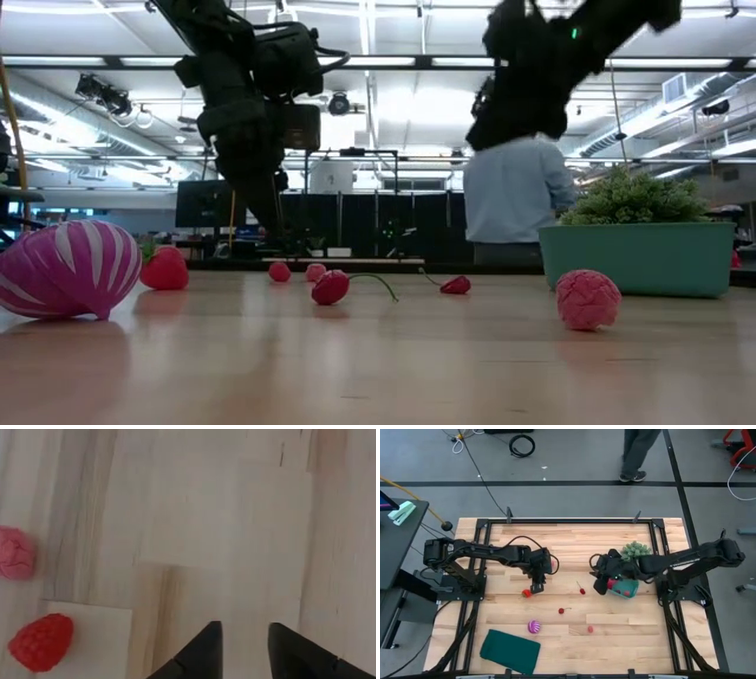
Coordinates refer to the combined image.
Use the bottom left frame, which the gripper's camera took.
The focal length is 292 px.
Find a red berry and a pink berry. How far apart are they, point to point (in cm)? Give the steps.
Red berry: at (41, 641), depth ~ 12.8 cm
Pink berry: at (2, 551), depth ~ 12.6 cm
Gap in the image plane ~ 4.3 cm
Depth gap = 12.8 - 12.6 = 0.2 cm
Total distance = sqrt(gap in the image plane**2 + depth gap**2) = sqrt(4.3**2 + 0.2**2) = 4.3 cm
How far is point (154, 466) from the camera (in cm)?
15.6
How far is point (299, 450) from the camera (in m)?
0.171
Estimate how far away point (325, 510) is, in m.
0.173
